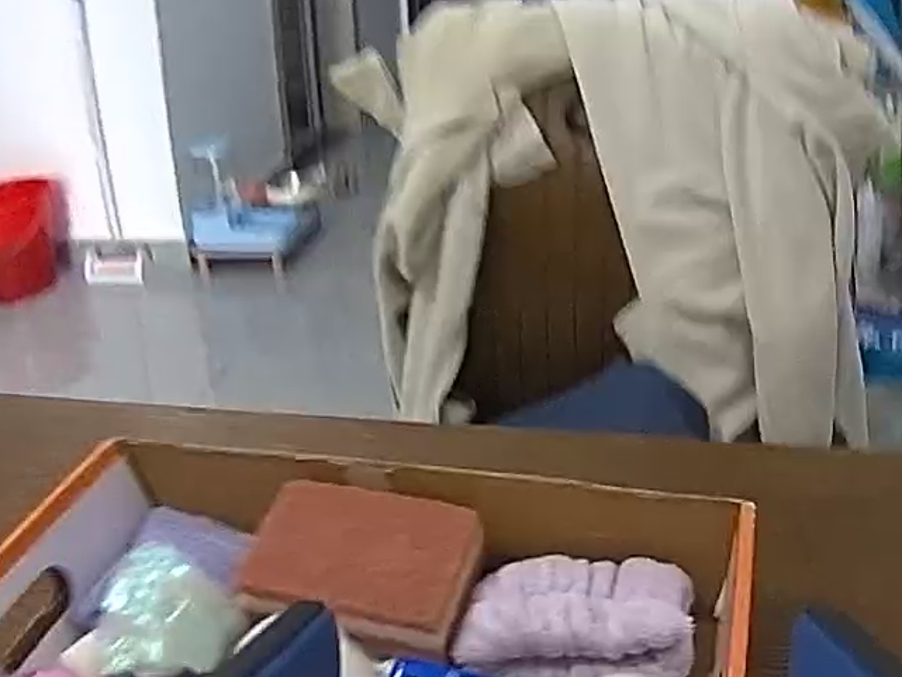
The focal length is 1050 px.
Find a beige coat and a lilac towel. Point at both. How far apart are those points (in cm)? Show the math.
Beige coat: pixel (638, 218), depth: about 107.7 cm
Lilac towel: pixel (576, 617), depth: about 44.0 cm
Offset across the image: about 27.4 cm
Depth offset = 107.7 - 44.0 = 63.7 cm
Total distance = sqrt(offset across the image^2 + depth offset^2) = sqrt(27.4^2 + 63.7^2) = 69.3 cm
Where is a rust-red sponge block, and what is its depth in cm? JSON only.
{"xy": [363, 555], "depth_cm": 45.6}
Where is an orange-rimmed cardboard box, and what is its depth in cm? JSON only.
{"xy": [740, 631], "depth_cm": 38.2}
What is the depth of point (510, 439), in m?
0.640
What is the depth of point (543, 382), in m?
1.164
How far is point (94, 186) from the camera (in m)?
2.795
